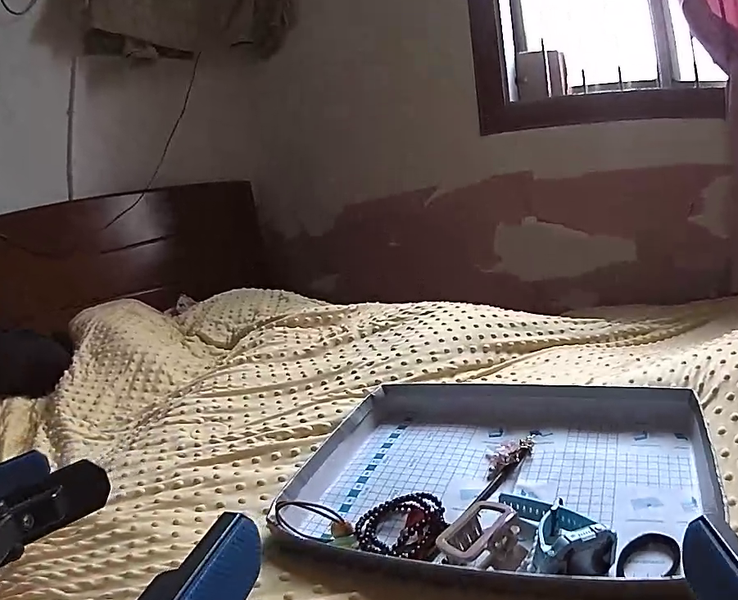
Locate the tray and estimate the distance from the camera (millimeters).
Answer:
(706, 450), 333 millimeters

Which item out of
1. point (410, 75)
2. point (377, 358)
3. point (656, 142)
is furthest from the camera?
point (410, 75)

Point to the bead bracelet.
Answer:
(397,523)

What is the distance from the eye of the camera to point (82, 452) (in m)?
0.59

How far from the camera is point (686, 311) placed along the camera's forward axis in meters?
0.87

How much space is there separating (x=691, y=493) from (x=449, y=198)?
1130mm

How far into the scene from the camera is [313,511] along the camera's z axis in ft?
1.38

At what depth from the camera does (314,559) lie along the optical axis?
0.35m

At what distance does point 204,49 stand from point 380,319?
1291 millimetres

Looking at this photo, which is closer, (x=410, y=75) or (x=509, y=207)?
(x=509, y=207)

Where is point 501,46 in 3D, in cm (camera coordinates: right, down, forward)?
(31.6, -69.2, 120.3)

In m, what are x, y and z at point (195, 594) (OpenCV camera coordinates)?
(-0.036, 0.053, 0.080)

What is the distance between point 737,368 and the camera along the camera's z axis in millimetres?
424

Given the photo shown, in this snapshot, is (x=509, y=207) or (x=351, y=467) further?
(x=509, y=207)

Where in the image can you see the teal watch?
(562, 532)

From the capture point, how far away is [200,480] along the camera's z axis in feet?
1.55

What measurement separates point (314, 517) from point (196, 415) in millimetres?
267

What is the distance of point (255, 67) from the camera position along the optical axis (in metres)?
1.72

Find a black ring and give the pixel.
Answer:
[648, 554]

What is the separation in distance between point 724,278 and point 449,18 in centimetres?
100.5

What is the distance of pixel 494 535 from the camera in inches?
12.01
